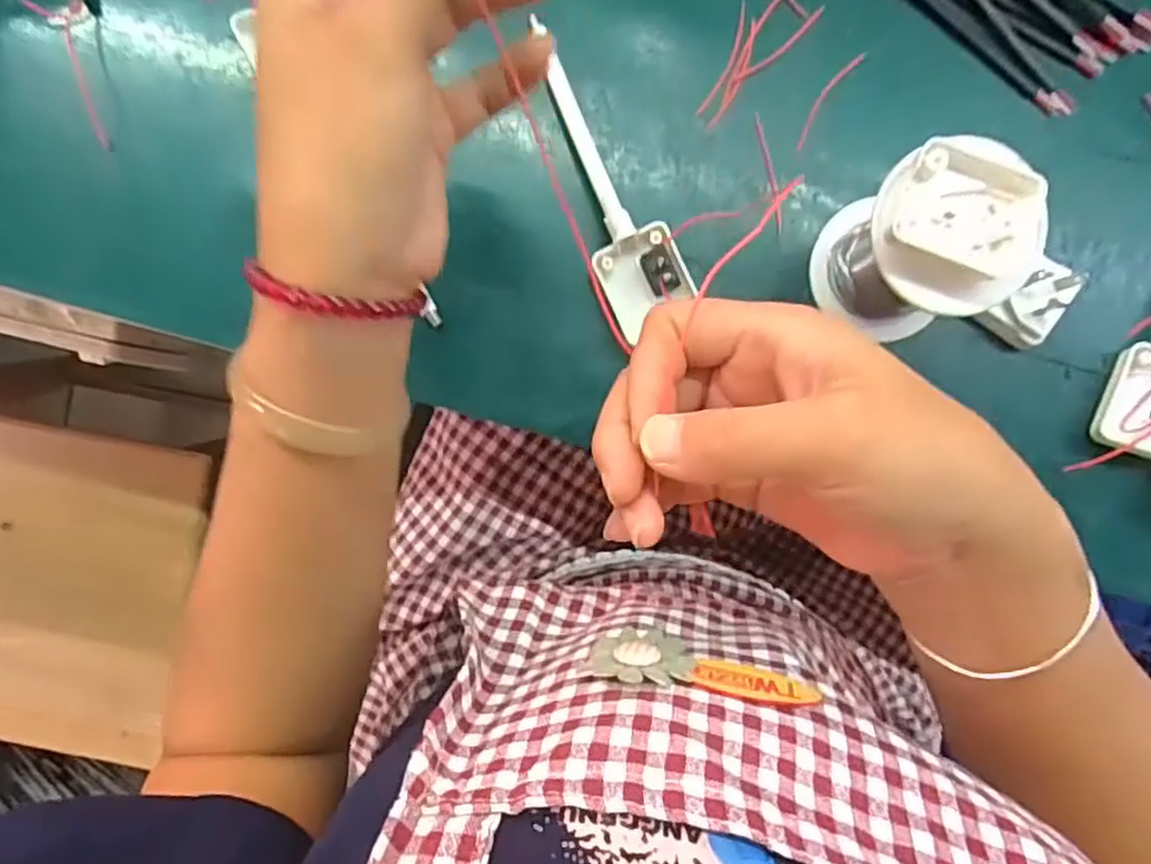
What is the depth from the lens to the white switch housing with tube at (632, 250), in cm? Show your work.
Opposite edges: (549, 57), (660, 303)
True size parallel to the image plane ≈ 12.3 cm
Apparent size = √((660 - 549)² + (303 - 57)²) = 270 px
Focal length ≈ 700 px
Depth = focal length × true size / apparent size = 700 × 12.3 / 270 = 31.9 cm
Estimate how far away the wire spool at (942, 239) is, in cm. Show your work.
Opposite edges: (824, 310), (1016, 151)
True size parallel to the image plane ≈ 10.5 cm
Apparent size = √((1016 - 824)² + (310 - 151)²) = 249 px
Depth = focal length × true size / apparent size = 700 × 10.5 / 249 = 29.5 cm
